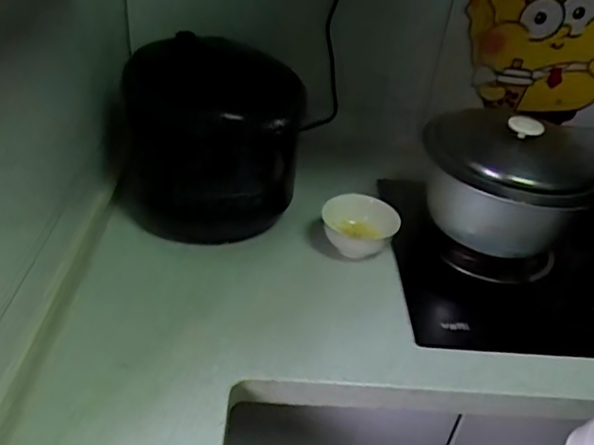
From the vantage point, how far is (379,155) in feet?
3.878

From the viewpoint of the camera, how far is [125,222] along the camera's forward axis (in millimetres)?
902

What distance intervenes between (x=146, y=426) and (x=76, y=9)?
21.59 inches

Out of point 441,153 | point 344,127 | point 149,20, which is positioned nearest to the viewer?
point 441,153

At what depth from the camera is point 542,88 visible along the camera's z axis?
3.574 ft

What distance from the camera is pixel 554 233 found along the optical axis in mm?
803

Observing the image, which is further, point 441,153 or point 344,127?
point 344,127

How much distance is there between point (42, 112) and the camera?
787 mm

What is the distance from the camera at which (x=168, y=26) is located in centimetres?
100.6

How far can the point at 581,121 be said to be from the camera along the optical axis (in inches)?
44.24

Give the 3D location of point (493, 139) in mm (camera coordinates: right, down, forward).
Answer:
(289, -122, 812)

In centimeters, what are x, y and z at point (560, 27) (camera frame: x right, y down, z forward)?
(49.0, -36.2, 102.8)

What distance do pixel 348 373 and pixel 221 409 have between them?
0.172m

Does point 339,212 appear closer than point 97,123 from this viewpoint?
No

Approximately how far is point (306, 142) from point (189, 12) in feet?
1.160

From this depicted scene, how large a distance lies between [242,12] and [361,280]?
0.466 m

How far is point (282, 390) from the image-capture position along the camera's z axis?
719 mm

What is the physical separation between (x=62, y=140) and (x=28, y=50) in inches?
5.08

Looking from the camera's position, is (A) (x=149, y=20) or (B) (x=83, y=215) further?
(A) (x=149, y=20)

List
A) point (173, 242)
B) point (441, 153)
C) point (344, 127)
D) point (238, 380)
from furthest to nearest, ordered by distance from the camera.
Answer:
point (344, 127), point (173, 242), point (441, 153), point (238, 380)

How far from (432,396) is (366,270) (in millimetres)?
227

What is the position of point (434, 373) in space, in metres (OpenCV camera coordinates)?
(0.182, 0.200, 0.732)

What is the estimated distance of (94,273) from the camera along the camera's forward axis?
30.70 inches
